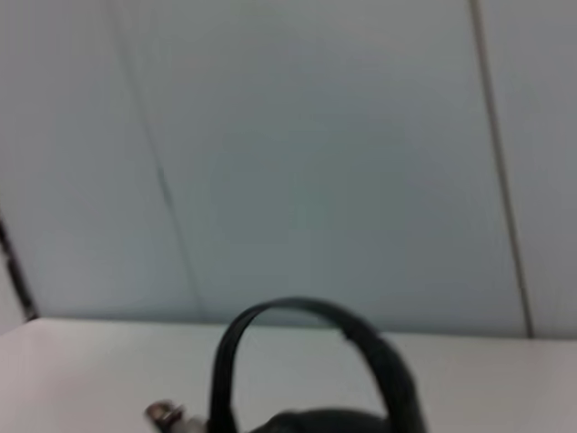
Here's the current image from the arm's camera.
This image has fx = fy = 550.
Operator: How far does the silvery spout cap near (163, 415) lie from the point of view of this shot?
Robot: 30.4 cm
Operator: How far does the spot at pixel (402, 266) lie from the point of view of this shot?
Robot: 52.3 cm
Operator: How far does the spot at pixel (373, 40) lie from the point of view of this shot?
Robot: 46.3 cm
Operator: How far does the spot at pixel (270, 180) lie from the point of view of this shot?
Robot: 57.6 cm
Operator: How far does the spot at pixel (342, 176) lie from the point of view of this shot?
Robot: 52.6 cm
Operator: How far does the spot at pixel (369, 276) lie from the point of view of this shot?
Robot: 54.8 cm
